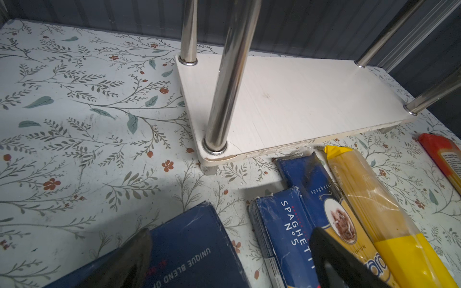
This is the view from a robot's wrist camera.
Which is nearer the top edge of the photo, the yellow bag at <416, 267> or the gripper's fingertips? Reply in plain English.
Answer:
The gripper's fingertips are closer to the top edge than the yellow bag at <416, 267>.
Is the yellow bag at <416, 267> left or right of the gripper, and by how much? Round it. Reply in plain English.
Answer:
For the yellow bag at <416, 267>: 24 cm to the right.
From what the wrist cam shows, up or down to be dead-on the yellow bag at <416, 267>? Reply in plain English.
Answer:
Shift down, then it points at the yellow bag at <416, 267>.
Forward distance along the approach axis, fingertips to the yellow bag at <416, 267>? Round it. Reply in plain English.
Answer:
It's 5 cm.
